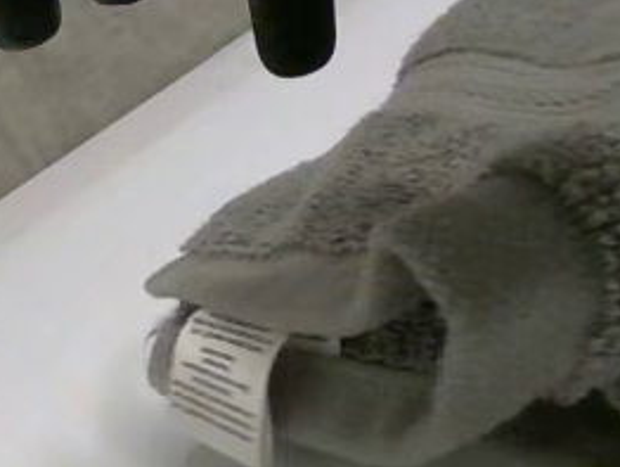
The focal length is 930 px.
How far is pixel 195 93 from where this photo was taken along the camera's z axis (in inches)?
27.32

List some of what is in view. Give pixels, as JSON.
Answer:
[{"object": "white label", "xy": [225, 382]}]

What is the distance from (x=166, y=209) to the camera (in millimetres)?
544

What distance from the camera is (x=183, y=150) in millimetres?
609

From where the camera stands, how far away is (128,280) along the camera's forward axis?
0.489 m

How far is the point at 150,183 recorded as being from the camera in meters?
0.586

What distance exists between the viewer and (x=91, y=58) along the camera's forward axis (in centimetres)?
70.9
